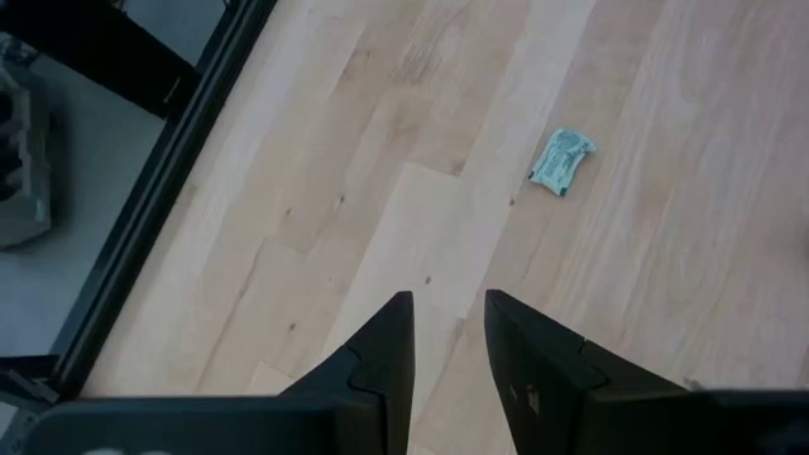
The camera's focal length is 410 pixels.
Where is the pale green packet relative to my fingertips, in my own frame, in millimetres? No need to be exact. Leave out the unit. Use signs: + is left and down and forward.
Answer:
(-104, -14, 199)
